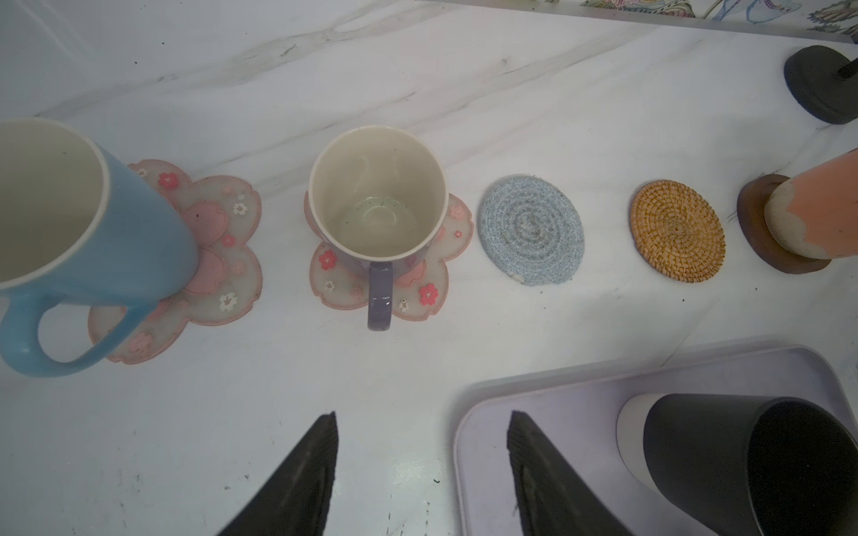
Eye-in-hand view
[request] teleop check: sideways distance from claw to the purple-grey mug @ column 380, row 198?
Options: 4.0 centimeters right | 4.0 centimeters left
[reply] 4.0 centimeters left
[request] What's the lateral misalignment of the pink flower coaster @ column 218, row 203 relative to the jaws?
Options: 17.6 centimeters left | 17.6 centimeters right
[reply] 17.6 centimeters left
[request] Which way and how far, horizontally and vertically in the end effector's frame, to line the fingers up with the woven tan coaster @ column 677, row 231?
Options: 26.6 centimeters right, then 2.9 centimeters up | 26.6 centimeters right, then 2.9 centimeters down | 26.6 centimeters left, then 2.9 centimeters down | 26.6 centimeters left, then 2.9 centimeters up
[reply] 26.6 centimeters right, then 2.9 centimeters down
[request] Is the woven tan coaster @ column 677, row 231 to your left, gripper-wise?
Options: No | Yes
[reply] No
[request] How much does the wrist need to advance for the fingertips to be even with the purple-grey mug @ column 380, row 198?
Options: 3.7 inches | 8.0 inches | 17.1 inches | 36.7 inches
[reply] 8.0 inches
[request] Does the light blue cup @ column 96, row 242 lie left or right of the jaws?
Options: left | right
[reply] left
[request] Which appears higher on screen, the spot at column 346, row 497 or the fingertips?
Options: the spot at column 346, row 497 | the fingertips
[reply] the fingertips
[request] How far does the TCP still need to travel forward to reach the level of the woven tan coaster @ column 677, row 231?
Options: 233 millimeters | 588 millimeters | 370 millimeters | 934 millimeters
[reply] 233 millimeters
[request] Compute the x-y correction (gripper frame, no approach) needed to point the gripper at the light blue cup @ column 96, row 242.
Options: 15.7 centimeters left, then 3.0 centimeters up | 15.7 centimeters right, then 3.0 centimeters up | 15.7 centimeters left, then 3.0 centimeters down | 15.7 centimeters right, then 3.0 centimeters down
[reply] 15.7 centimeters left, then 3.0 centimeters up
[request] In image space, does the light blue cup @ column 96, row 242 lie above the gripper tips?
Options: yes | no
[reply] yes
